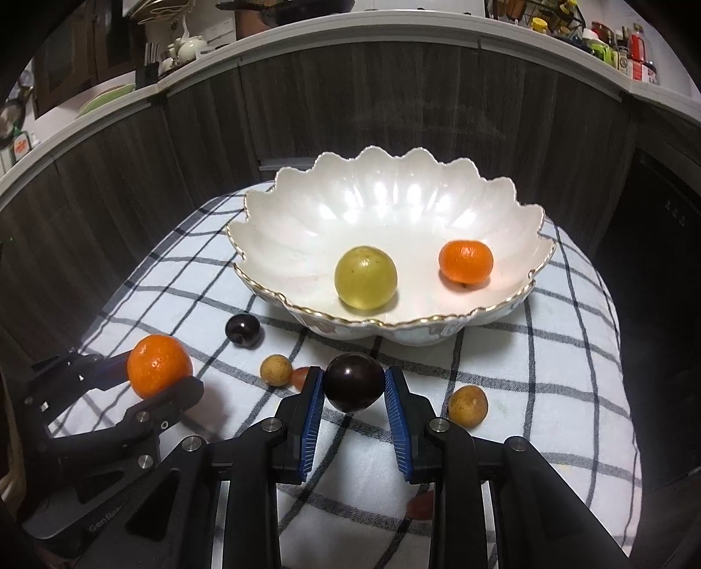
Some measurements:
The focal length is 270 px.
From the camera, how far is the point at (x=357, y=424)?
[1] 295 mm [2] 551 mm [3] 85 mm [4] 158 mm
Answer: [4]
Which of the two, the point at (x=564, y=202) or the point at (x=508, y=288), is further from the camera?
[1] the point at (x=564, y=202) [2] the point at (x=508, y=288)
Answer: [1]
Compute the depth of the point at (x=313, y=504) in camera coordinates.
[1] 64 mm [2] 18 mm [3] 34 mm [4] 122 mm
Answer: [4]
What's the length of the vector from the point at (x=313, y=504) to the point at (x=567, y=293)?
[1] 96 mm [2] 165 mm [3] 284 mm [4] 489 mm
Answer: [3]
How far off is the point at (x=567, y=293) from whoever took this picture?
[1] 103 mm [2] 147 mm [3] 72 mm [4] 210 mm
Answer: [4]
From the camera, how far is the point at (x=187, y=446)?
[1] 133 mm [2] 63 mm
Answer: [2]
